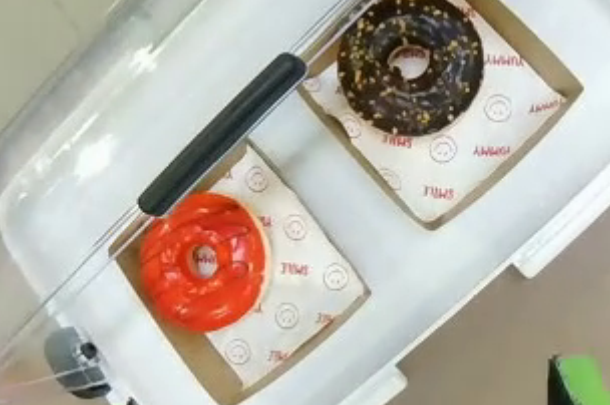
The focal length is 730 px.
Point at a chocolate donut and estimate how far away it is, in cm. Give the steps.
Pixel: (408, 107)
Opposite edges: (364, 117), (461, 11)
Span in the image = sqrt((461 - 364)**2 + (117 - 11)**2) = 144 px
Physical span ~ 9.2 cm
Distance = focal length * physical span / span in the image = 730 * 9.2 / 144 = 46.6 cm
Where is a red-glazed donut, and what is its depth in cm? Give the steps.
Pixel: (197, 301)
Opposite edges: (203, 193), (203, 331)
Span in the image = 331 - 193 = 138 px
Physical span ~ 9.2 cm
Distance = focal length * physical span / span in the image = 730 * 9.2 / 138 = 48.7 cm
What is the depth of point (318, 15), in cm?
30.2
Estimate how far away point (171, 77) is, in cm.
32.1
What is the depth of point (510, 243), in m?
0.441
